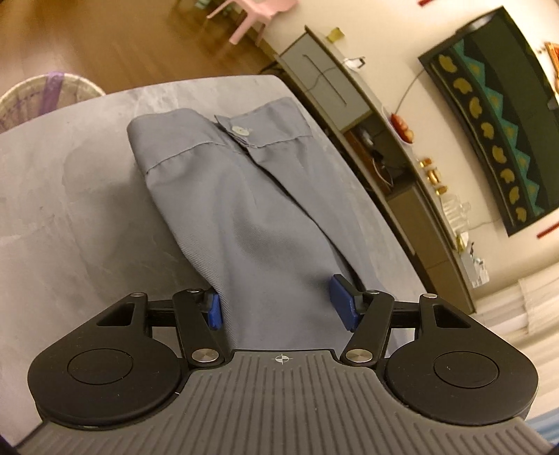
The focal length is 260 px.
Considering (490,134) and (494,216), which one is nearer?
(490,134)

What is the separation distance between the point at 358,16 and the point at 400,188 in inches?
49.12

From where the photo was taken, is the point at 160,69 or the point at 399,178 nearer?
the point at 160,69

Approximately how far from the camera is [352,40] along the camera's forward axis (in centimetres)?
147.1

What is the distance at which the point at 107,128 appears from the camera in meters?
0.196

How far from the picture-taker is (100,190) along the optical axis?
17.7 cm

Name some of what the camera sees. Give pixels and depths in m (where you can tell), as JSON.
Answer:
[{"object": "woven basket", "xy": [42, 98]}, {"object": "grey-blue folded cotton trousers", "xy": [224, 182]}, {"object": "long low cabinet", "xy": [367, 140], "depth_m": 1.571}]

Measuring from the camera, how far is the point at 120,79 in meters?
0.752

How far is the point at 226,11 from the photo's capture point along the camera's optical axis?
1.596m

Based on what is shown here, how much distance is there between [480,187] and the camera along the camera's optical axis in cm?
152.4

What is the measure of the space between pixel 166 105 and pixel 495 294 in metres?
2.413

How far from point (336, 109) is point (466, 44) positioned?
102.5 cm

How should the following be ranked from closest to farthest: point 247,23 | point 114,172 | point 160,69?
1. point 114,172
2. point 160,69
3. point 247,23

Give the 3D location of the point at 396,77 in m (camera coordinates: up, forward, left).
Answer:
(0.991, 1.477, -0.760)

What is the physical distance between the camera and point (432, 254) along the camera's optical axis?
1.569 metres

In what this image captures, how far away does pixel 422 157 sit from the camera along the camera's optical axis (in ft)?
5.457

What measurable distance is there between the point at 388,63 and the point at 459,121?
0.616 m

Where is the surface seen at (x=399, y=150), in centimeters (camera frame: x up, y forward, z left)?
(47.1, 156.9, -75.1)
